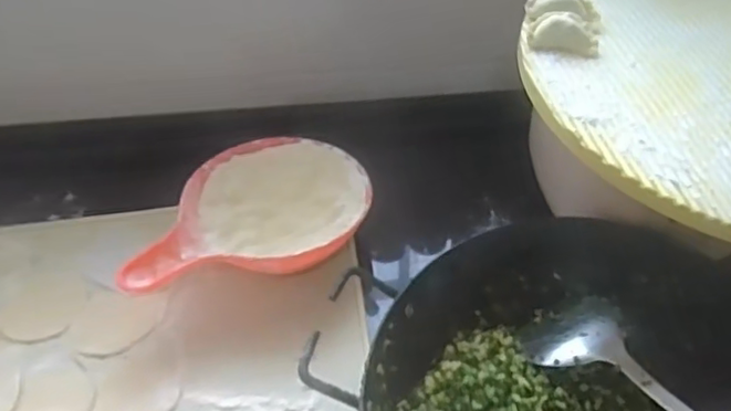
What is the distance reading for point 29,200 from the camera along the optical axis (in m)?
1.247

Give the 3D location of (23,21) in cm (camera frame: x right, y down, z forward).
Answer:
(-35.5, -20.0, 76.6)

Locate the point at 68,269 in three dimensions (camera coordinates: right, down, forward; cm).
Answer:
(-27.1, 5.4, 70.2)

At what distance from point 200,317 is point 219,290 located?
0.030 meters

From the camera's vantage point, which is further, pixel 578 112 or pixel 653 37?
pixel 653 37

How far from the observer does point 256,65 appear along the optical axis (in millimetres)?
842

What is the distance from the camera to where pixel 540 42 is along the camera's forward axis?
56.7 cm

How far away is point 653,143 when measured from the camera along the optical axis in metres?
0.491

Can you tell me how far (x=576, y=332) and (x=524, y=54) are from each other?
236 millimetres

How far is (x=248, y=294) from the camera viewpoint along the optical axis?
665mm

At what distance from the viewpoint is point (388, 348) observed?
53.2cm

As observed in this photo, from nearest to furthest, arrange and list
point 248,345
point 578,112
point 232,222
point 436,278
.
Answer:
point 578,112 → point 436,278 → point 248,345 → point 232,222

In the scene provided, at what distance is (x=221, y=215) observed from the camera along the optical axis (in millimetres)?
701

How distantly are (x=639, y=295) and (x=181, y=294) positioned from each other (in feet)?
1.366

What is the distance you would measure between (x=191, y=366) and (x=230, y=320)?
49 millimetres

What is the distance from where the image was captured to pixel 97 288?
68.1 centimetres

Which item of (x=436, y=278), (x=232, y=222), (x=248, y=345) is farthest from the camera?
(x=232, y=222)

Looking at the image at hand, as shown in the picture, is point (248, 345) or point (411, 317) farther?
point (248, 345)

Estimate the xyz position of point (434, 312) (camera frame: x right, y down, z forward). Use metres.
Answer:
(0.060, 0.086, 0.574)

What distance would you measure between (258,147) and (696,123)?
1.402 ft

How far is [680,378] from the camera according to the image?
1.852 feet

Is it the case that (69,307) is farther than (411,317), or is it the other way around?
(69,307)

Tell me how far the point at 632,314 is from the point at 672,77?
0.711 ft
